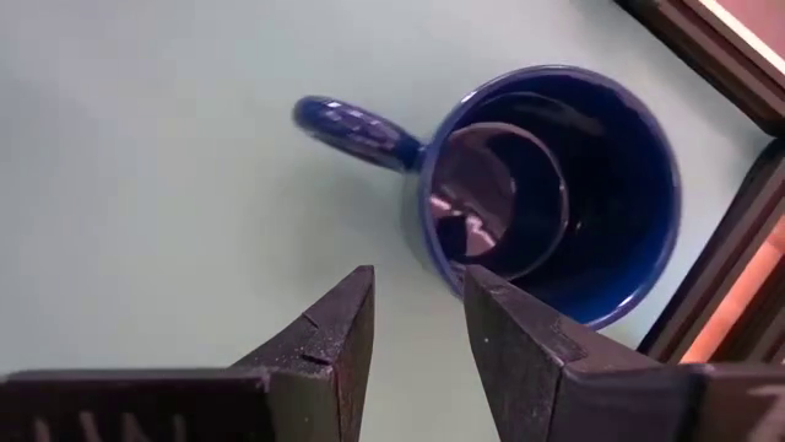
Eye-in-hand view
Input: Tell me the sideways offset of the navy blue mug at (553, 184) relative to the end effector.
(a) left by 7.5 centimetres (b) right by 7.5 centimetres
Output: (b) right by 7.5 centimetres
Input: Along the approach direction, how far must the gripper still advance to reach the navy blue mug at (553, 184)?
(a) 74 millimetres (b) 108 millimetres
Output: (b) 108 millimetres
